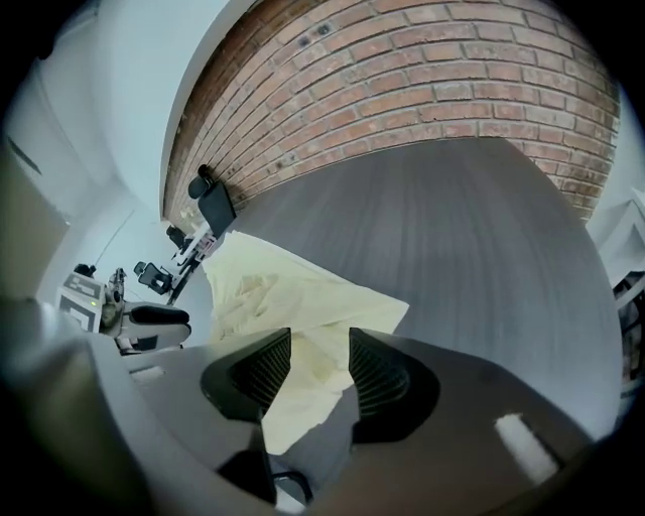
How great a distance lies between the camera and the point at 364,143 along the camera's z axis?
46.0 centimetres

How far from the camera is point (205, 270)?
1.708 feet

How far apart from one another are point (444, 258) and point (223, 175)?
1.204 metres

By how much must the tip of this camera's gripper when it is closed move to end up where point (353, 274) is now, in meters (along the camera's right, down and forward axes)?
(0.055, -0.024, 0.110)

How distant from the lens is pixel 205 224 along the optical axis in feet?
4.965

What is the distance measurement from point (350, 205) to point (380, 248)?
149 mm

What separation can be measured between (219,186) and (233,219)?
8.88 inches

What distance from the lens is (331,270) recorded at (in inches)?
9.48

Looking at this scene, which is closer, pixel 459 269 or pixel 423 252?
pixel 459 269

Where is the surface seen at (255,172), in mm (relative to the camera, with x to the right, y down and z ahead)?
(-365, -462, 759)

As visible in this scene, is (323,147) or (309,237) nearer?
(309,237)

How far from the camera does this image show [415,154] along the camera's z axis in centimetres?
34.0

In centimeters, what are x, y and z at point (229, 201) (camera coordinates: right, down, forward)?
(-57.1, -33.7, 84.4)

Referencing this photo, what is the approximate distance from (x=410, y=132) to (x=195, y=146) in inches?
47.50

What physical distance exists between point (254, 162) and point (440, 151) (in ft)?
2.672

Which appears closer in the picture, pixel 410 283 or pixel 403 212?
pixel 410 283

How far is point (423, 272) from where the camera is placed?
0.167m

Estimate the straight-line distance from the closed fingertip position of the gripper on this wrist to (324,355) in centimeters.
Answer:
7.9

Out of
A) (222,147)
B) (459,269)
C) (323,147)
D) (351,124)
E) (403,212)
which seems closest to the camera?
(459,269)

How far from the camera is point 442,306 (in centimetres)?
13.3

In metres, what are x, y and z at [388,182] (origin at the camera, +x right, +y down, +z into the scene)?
(0.157, -0.166, 0.315)

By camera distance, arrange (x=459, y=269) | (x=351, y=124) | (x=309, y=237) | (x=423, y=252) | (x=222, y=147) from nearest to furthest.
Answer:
(x=459, y=269) < (x=423, y=252) < (x=309, y=237) < (x=351, y=124) < (x=222, y=147)

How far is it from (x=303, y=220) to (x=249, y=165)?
635 mm

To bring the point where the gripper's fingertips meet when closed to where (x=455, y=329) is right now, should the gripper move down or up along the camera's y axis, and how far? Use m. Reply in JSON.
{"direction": "down", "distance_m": 0.022}

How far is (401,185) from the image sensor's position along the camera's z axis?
28.7cm

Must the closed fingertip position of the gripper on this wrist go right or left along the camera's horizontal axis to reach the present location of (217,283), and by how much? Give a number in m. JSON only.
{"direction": "left", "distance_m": 0.301}

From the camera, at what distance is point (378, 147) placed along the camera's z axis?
452 millimetres
